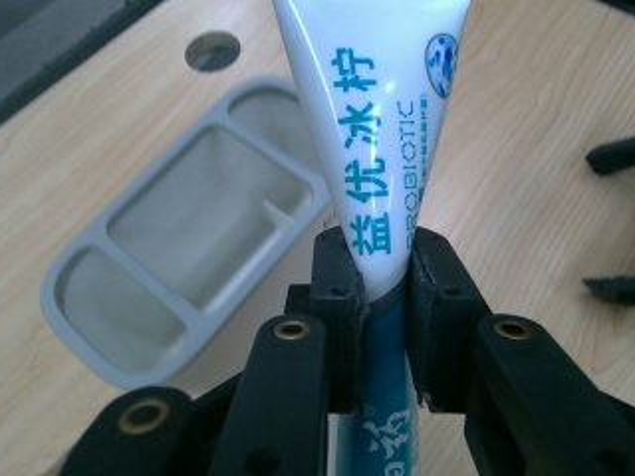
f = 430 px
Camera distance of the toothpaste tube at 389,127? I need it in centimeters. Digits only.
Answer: 7.7
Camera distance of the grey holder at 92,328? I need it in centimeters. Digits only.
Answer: 18.3
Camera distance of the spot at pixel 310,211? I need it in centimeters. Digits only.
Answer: 18.6
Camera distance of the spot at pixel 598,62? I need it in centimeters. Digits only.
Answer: 34.9
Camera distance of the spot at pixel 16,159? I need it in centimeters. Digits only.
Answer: 35.3
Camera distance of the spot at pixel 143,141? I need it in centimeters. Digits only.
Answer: 35.1
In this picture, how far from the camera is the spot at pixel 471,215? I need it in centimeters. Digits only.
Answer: 30.1
